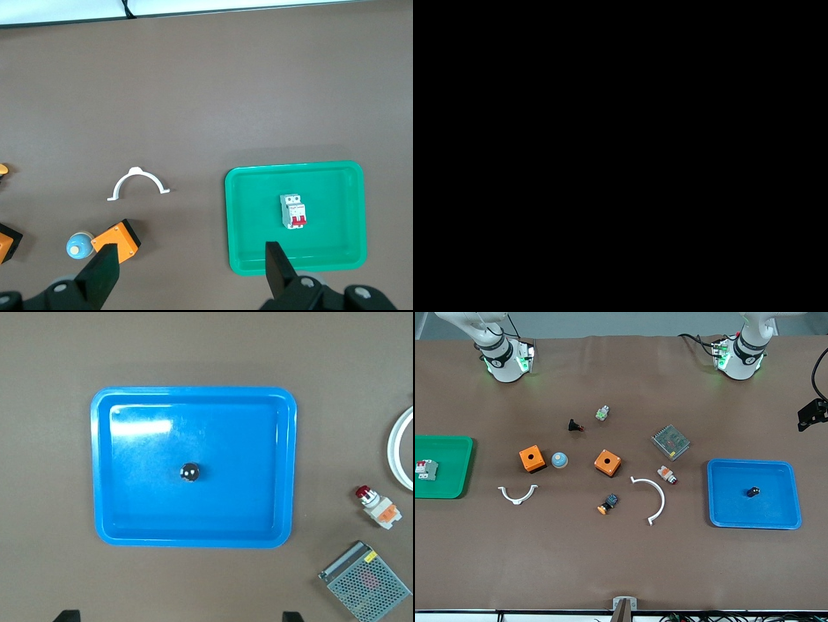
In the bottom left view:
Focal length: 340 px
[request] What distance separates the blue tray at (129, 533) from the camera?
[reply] 23.6 inches
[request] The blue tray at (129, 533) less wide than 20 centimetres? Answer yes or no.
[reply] no
